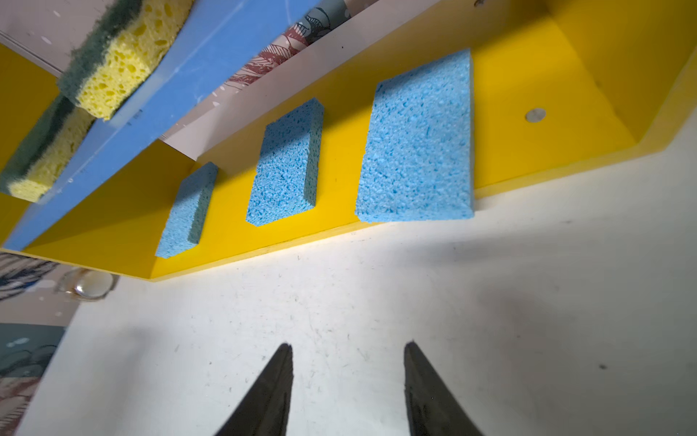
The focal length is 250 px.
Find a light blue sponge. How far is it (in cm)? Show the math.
Location: (182, 230)
Endpoints: (174, 255), (204, 164)
Size in the image = sqrt((204 - 174)^2 + (255 - 164)^2) = 96 px
Real size: about 12.3 cm
Distance = focal length * real size / size in the image = 250 * 12.3 / 96 = 32.0 cm
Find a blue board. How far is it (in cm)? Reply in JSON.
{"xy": [228, 29], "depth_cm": 7.6}
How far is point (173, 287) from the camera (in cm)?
32.1
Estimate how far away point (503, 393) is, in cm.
11.6
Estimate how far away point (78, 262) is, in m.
0.287
